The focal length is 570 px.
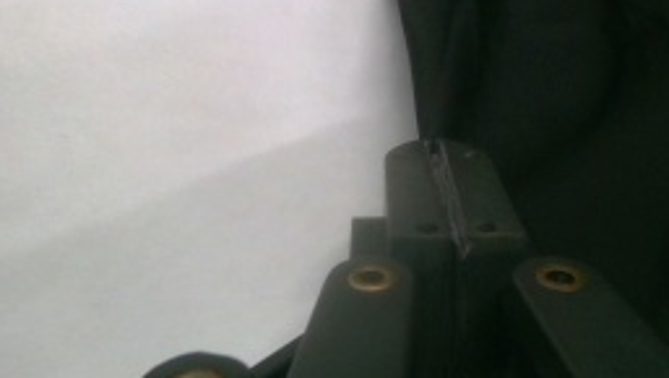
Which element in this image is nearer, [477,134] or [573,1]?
[477,134]

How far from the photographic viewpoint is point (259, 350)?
114 millimetres

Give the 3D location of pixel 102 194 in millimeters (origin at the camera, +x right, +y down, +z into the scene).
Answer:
(-47, 1, 119)

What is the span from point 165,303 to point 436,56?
3.08 inches

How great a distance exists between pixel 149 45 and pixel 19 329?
66 mm

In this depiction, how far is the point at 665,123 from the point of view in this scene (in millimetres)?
137

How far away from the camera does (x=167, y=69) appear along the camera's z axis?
0.132 meters

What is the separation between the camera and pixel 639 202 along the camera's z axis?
12.5cm

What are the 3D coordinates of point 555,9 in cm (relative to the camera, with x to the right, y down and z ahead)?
(5.9, -4.8, 14.3)

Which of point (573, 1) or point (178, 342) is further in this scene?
point (573, 1)

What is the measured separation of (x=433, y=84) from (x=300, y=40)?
3.8cm

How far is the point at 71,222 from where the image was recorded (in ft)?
0.382

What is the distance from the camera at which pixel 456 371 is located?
3.02 inches

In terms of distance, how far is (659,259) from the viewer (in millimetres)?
119

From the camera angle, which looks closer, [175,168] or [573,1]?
[175,168]

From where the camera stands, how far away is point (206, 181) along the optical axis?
0.124m

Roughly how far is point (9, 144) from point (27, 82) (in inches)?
0.59

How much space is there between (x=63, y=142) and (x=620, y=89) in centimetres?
13.4

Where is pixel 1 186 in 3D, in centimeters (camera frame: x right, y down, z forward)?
(-6.6, -0.1, 11.7)

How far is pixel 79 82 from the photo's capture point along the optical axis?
0.127 metres

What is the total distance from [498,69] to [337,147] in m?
0.043
